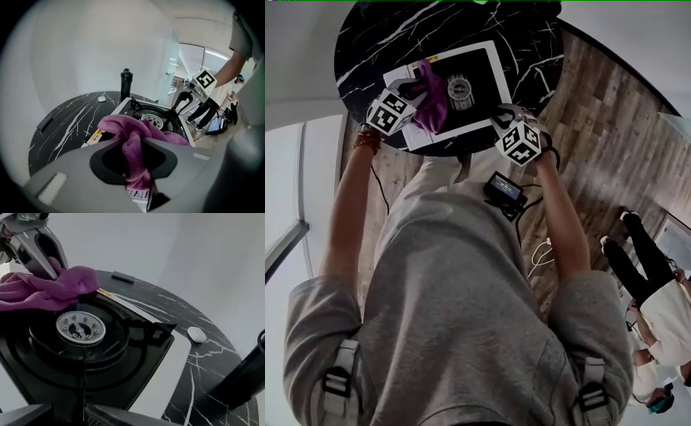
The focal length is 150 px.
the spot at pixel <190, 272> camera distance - 0.99 metres
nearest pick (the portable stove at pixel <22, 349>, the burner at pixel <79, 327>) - The portable stove
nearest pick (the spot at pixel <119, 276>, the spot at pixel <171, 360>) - The spot at pixel <171, 360>
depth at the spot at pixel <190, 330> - 0.46 metres
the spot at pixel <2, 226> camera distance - 0.13 metres
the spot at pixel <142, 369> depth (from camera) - 0.17 metres
